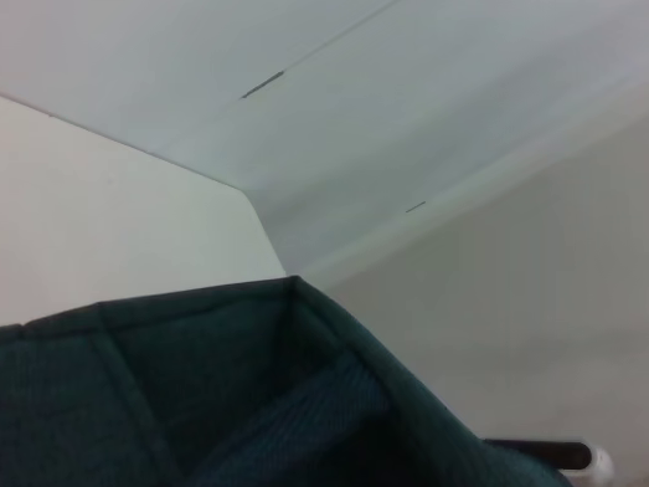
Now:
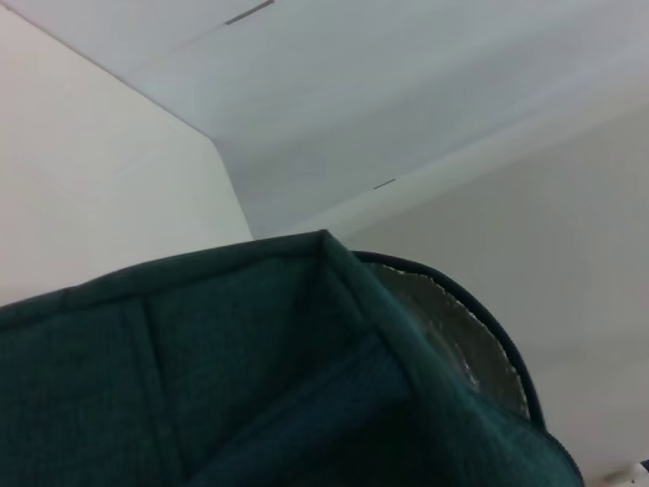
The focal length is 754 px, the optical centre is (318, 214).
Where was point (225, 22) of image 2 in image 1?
[241, 96]
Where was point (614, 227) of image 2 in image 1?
[648, 226]
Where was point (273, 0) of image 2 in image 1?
[283, 72]
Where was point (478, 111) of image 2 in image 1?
[495, 133]
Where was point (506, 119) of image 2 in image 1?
[525, 136]
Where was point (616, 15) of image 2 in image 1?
[615, 33]
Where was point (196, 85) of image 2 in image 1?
[222, 149]
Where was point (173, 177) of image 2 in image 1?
[208, 236]
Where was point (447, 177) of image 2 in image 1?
[476, 193]
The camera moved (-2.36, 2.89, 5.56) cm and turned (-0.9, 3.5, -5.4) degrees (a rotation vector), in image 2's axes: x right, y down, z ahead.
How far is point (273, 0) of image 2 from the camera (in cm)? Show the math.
In image 1: (283, 72)
Lens distortion: small
With the camera's turn undone = (283, 72) rotated by (0.9, -3.5, 5.4) degrees = (251, 54)
Shift in y = 54 - 0 = 54 px
Pixels from centre = 54 - 214 = -160 px
Depth = (focal length * move down - pixels from centre * move ahead) / shift = (754 * 2.89 - (-160) * 5.56) / 54 = (2179.06 - (-889.6)) / 54 = 3068.66 / 54 = 56.8 cm
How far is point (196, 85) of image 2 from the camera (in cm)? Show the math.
In image 1: (222, 149)
Lens distortion: small
With the camera's turn undone = (222, 149) rotated by (0.9, -3.5, 5.4) degrees = (182, 125)
Shift in y = 125 - 85 = 40 px
Pixels from centre = 125 - 214 = -89 px
Depth = (focal length * move down - pixels from centre * move ahead) / shift = (754 * 2.89 - (-89) * 5.56) / 40 = (2179.06 - (-494.84)) / 40 = 2673.9 / 40 = 66.8 cm
